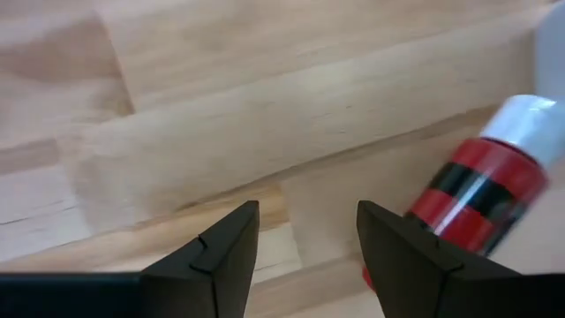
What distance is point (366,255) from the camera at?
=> about 9.9 cm
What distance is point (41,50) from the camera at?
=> about 10.8 cm
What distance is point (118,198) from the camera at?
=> about 12.0 cm
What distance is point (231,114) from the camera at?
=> about 11.9 cm
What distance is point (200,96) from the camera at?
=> about 11.7 cm
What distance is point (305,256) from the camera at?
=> about 13.4 cm
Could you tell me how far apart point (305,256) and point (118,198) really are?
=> about 8.6 cm
